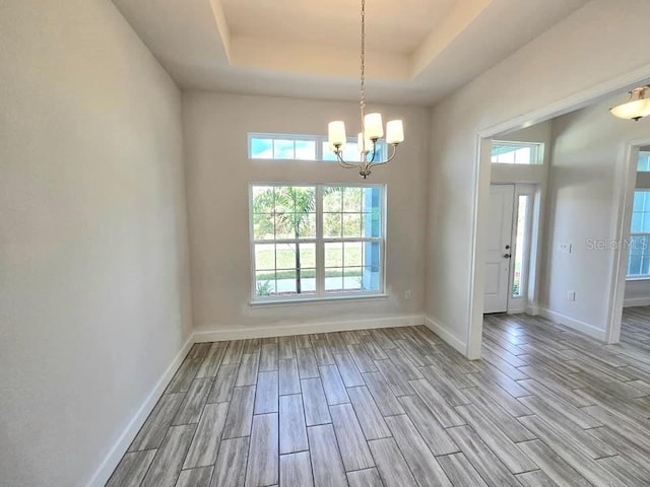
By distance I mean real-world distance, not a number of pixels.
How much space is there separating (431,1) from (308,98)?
156 cm

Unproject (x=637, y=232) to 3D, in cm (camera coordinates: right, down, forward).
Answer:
(511, -17, 466)

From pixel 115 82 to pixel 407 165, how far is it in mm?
3044

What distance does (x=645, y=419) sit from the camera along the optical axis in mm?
2109

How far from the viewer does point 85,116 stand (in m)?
1.55

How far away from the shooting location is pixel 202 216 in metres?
3.28

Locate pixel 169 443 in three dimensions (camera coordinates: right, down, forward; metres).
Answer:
(-1.05, 1.36, 1.92)

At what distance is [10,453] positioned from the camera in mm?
1068

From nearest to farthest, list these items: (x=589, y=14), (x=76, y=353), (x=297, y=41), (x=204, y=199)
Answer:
(x=76, y=353) → (x=589, y=14) → (x=297, y=41) → (x=204, y=199)

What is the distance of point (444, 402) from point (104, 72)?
11.0 ft

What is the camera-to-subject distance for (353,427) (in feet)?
6.76

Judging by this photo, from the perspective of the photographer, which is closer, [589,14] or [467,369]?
[589,14]

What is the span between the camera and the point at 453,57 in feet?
8.07

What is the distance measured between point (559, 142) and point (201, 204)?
485 centimetres

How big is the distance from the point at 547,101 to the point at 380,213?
201 centimetres

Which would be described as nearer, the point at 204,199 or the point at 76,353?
the point at 76,353

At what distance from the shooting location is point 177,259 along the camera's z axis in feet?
9.50

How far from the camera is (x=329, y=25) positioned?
2.42 m

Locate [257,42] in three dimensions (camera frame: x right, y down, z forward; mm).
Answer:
(-612, -1828, 2578)

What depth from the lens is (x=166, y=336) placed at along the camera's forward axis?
2.60 metres

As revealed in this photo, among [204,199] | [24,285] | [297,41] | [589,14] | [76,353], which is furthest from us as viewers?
[204,199]

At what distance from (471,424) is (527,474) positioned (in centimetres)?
43

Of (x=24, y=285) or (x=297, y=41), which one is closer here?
(x=24, y=285)
